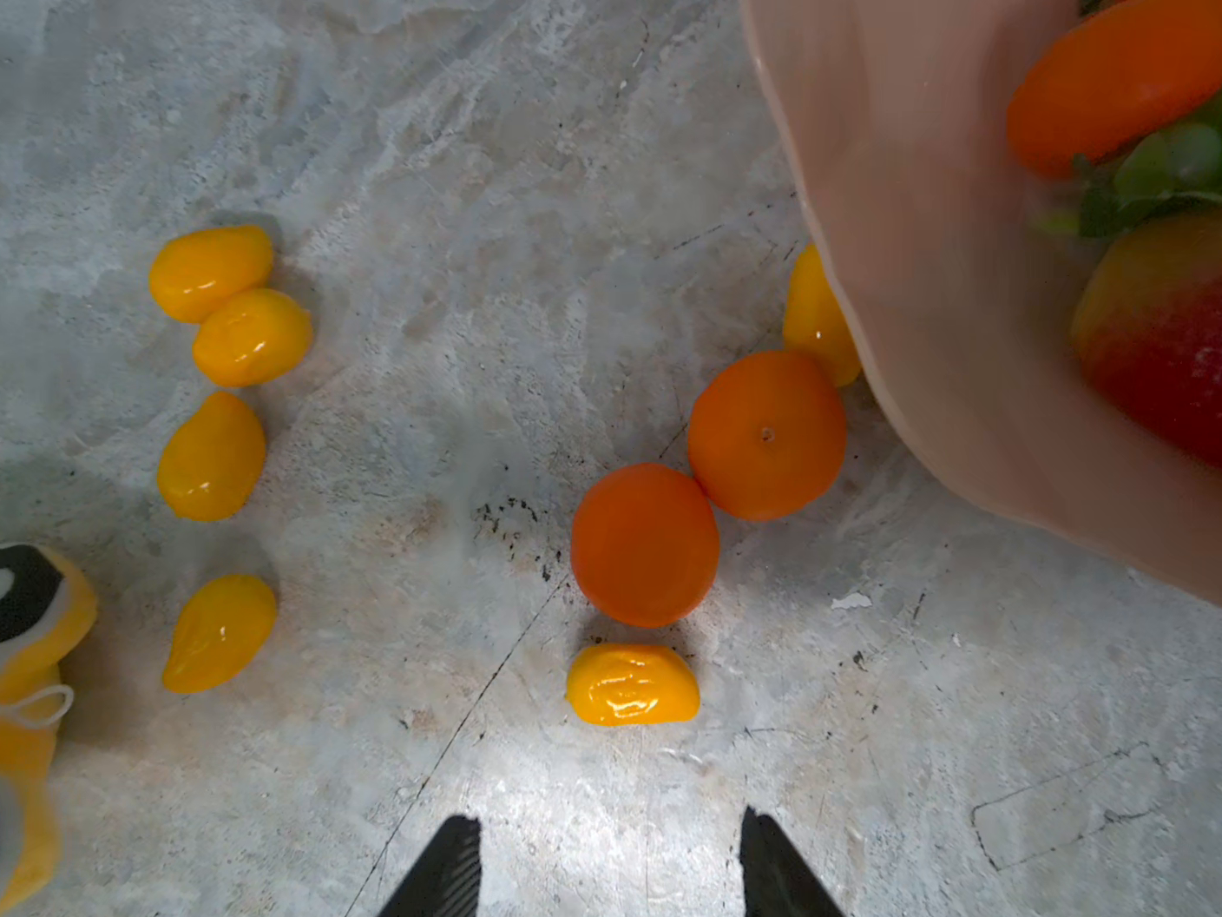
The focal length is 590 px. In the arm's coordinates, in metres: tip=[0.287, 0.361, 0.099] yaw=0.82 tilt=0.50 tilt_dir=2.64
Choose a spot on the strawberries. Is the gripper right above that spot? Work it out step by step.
Strawberries: at (1199, 344)
Spot straight below the gripper: (631, 707)
Gap right in the image ≈ 0.125 m
Gap up in the image ≈ 0.086 m
Image right, in the arm's axes = (cos(yaw), sin(yaw)) = (cos(0.82), sin(0.82)) = (0.682, 0.731)
Image up, in the arm's axes = (-sin(yaw), cos(yaw)) = (-0.731, 0.682)
Move = gap right × image right + gap up × image up = 0.125 × (0.682, 0.731) + 0.086 × (-0.731, 0.682) = (0.022, 0.150) m
Target = tip + move = (0.287, 0.361) + (0.022, 0.150) = (0.309, 0.511) m
Length of the move = √(0.022² + 0.150²) = 0.152 m
Lined up (within 0.02 m)? 0.152 ≥ 0.02, so no
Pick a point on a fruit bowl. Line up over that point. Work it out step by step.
Fruit bowl: at (920, 227)
Spot straight below the gripper: (631, 707)
Gap right in the image ≈ 0.077 m
Gap up in the image ≈ 0.123 m
Image right, in the arm's axes = (cos(yaw), sin(yaw)) = (cos(0.82), sin(0.82)) = (0.682, 0.731)
Image up, in the arm's axes = (-sin(yaw), cos(yaw)) = (-0.731, 0.682)
Move = gap right × image right + gap up × image up = 0.077 × (0.682, 0.731) + 0.123 × (-0.731, 0.682) = (-0.037, 0.140) m
Target = tip + move = (0.287, 0.361) + (-0.037, 0.140) = (0.250, 0.501) m
Length of the move = √((-0.037)² + 0.140²) = 0.145 m
Lined up already (within 0.02 m)? 0.145 ≥ 0.02, so no
